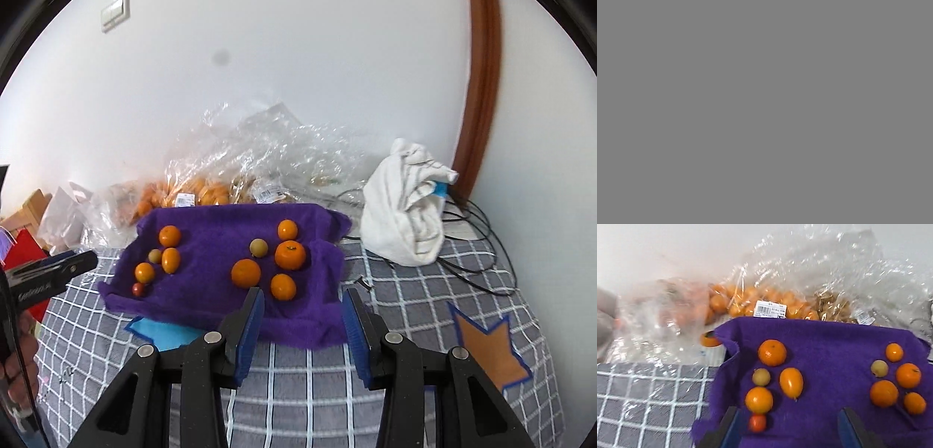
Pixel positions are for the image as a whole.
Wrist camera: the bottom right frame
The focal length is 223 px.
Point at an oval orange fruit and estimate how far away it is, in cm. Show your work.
Pixel: (791, 381)
Opposite edges: (791, 367), (791, 398)
Size in the image = 398 - 367 = 31 px
True size ≈ 4.1 cm
Distance from the camera = focal length × true size / size in the image = 223 × 4.1 / 31 = 29.5 cm
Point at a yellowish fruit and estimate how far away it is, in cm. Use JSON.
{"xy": [761, 377], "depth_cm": 29.7}
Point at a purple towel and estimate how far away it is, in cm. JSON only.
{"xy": [830, 386], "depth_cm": 31.9}
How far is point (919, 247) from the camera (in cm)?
41.7
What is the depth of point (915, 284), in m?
0.415
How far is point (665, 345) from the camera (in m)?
0.310
